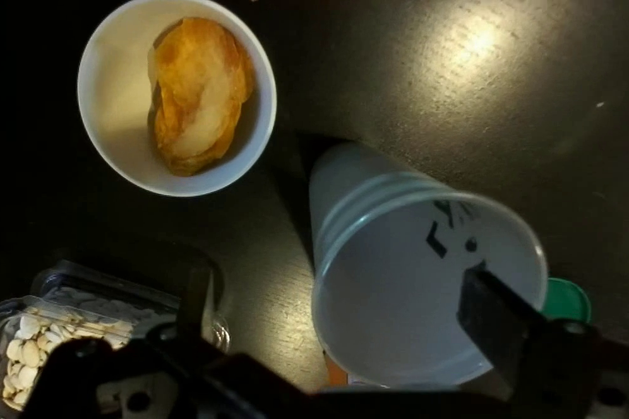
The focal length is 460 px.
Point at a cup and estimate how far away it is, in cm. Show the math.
Pixel: (115, 84)
Opposite edges: (78, 98), (276, 98)
Span in pixels = 276 - 78 = 198 px
True span: about 11.4 cm
Distance = focal length * true span / span in pixels = 460 * 11.4 / 198 = 26.5 cm
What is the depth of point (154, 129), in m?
0.32
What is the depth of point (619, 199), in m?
0.36
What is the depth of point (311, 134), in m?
0.34
